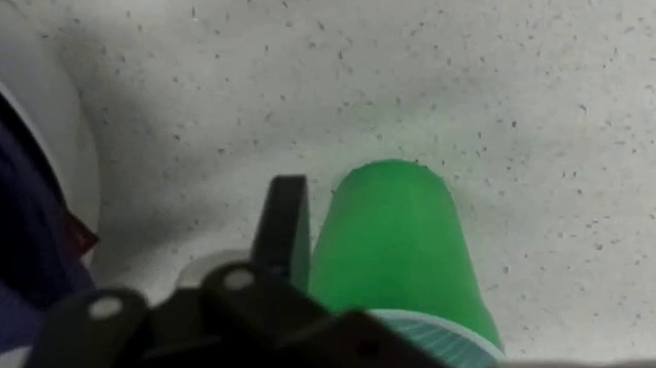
Looking through the camera, the point at (628, 208) is about 0.337 meters away.
Relative to the camera, the point at (65, 359) sits at a depth of 0.102 meters.
Between the point at (239, 11) and the point at (527, 299), the one that comes first in depth is the point at (239, 11).
Relative to the camera, the point at (133, 129) sits at a depth of 0.341 meters.
The estimated depth of the point at (487, 48) from the camera is 0.304 meters.
